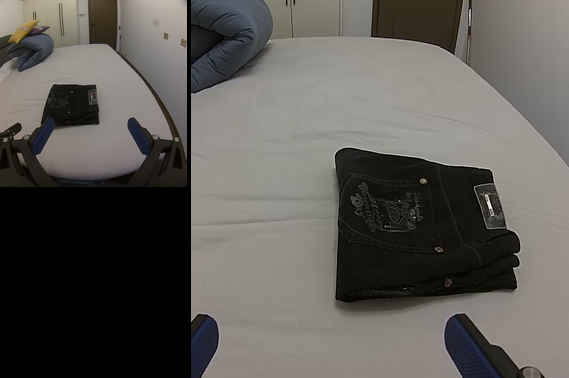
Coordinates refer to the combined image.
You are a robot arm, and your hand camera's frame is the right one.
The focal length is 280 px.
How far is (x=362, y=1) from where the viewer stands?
2513 mm

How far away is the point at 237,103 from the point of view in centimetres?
66.8

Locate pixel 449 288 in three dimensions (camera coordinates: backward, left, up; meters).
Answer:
(-0.321, -0.089, -0.119)

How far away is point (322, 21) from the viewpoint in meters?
2.512

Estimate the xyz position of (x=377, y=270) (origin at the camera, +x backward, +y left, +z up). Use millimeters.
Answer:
(-311, 1, -95)

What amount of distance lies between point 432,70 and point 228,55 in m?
0.788

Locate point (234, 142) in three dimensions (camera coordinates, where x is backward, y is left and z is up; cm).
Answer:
(-51.4, 29.8, 10.6)

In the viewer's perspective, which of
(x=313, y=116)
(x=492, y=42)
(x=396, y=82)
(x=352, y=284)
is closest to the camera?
(x=352, y=284)

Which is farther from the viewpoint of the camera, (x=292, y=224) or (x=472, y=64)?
(x=472, y=64)

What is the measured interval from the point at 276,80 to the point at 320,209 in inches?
24.08

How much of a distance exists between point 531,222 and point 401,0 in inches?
122.66

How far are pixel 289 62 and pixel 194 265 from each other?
0.929 meters

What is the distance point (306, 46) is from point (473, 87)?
825mm

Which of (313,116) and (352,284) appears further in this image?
(313,116)

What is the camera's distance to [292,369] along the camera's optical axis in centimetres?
22.6

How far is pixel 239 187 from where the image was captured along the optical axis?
1.363 feet

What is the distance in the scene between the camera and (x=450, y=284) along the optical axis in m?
0.320

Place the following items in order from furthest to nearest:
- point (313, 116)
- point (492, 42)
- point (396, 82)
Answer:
point (492, 42)
point (396, 82)
point (313, 116)

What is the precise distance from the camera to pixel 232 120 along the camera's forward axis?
589mm

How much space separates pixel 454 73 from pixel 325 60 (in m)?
0.531

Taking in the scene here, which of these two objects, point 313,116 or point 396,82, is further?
point 396,82

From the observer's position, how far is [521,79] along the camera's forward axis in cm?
224.7

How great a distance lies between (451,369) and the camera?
252 millimetres
